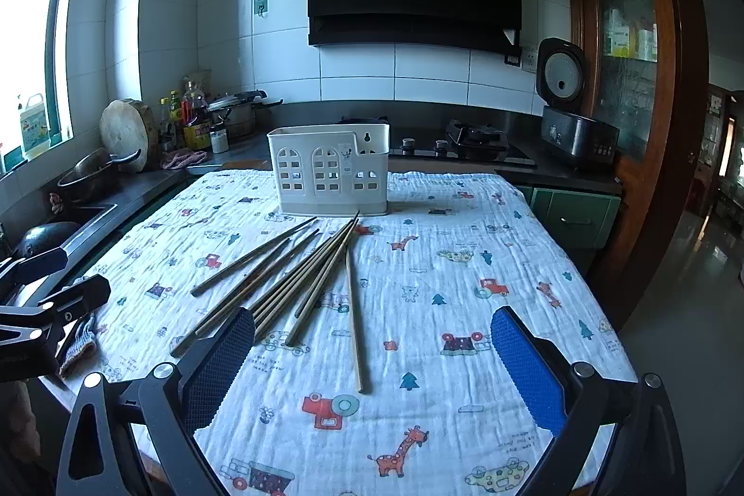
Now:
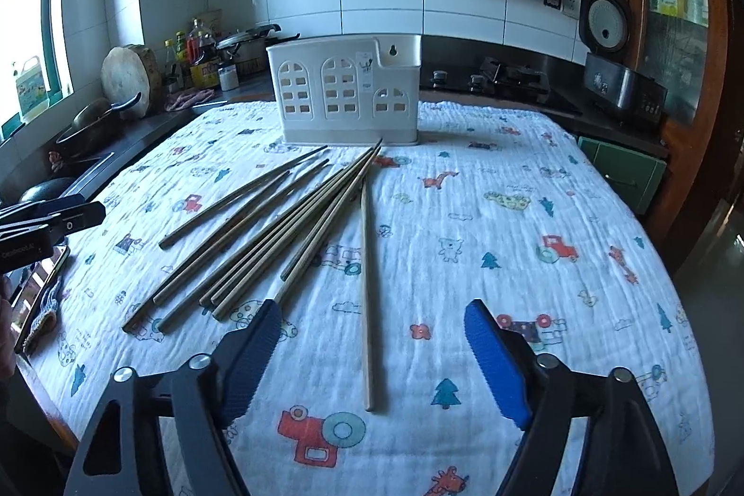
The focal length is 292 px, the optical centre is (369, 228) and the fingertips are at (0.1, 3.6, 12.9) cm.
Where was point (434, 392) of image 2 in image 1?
[401, 380]
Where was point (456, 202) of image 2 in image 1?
[415, 260]
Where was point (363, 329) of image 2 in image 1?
[353, 345]
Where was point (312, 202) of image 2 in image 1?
[310, 263]
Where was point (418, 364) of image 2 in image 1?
[389, 364]
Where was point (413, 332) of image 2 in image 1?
[385, 346]
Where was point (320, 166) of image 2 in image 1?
[312, 234]
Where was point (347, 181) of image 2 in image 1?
[335, 247]
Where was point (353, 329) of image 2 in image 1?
[346, 346]
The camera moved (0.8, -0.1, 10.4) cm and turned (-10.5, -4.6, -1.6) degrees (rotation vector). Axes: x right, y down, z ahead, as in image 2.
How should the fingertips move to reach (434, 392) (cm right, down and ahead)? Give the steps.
Match in image 1: (401, 380)
Lens distortion: large, but it mostly cancels out here
Corrected for the turn = (401, 380) rotated by (10.5, 4.6, 1.6) degrees = (418, 320)
Parallax in y = 320 − 392 = -72 px
Pixels from centre = 320 − 228 = 92 px
Depth = (focal length × move down − pixels from centre × move ahead) / parallax = (292 × (-0.1) − 92 × 10.4) / (-72) = (-29.2 − 956.8) / (-72) = -986 / (-72) = 13.7 cm
Right of the camera ≈ 3.5 cm
Down from the camera ≈ 8.9 cm
Offset = (right, down, depth) − fingertips = (3.5, 8.9, 13.7) − (0.1, 3.6, 12.9) = (3.4, 5.3, 0.8) cm
Would closing now pinch that exact spot? no
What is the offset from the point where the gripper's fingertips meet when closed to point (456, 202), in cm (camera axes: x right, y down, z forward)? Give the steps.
Match in image 1: (415, 260)
Lens distortion: too large to triangulate
Estimated depth ≈ 26.9 cm
Right of the camera ≈ 8.2 cm
Down from the camera ≈ -2.4 cm
Offset = (right, down, depth) − fingertips = (8.2, -2.4, 26.9) − (0.1, 3.6, 12.9) = (8.1, -6.0, 14.0) cm
Would closing now pinch that exact spot? no
